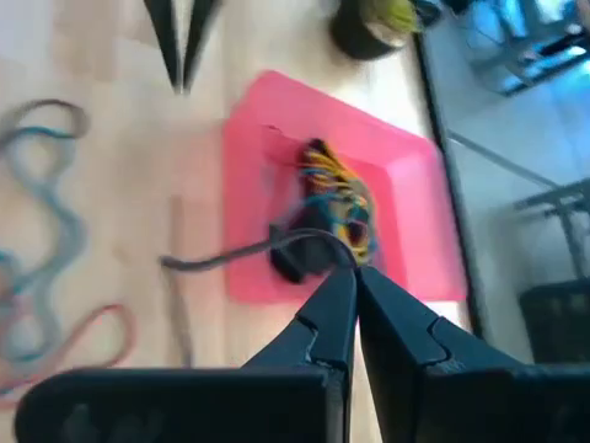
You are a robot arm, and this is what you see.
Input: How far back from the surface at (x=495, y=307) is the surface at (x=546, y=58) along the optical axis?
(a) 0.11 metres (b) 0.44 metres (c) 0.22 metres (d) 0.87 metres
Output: d
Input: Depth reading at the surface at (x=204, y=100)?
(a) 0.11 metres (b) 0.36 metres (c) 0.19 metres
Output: b
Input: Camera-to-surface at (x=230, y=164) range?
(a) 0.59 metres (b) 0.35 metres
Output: b
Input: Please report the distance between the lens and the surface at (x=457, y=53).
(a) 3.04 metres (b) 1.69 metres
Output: a
